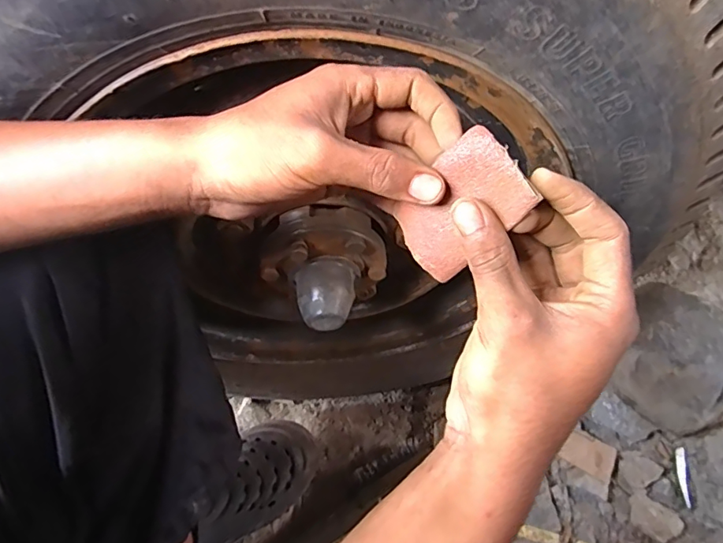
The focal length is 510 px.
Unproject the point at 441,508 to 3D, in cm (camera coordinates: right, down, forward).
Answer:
(3.7, 10.9, 24.0)

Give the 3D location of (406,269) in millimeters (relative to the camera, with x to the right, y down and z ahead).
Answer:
(47, -3, 520)

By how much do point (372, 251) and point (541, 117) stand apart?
0.582 feet

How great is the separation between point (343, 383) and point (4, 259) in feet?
1.56

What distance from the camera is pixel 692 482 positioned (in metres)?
0.67

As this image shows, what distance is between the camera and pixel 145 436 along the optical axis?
443 mm

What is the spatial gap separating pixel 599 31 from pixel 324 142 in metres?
0.17

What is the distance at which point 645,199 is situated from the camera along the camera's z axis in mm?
404

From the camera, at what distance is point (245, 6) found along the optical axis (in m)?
0.26

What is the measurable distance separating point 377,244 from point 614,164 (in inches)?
7.85

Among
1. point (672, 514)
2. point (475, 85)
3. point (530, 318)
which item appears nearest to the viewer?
point (530, 318)

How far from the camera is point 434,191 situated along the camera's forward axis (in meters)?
0.25

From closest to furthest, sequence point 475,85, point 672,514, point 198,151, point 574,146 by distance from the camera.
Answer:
point 198,151, point 475,85, point 574,146, point 672,514

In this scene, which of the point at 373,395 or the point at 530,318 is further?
the point at 373,395

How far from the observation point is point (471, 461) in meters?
0.23

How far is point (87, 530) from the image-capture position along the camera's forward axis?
0.45 meters

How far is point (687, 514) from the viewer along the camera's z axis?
2.175ft

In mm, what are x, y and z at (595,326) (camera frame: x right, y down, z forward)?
(106, 24, 225)

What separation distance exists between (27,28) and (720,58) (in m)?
0.40

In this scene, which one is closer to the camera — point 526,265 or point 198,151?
point 198,151

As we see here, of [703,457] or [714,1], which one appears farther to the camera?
[703,457]

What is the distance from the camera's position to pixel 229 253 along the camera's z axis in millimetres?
492

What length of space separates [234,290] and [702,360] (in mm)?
569
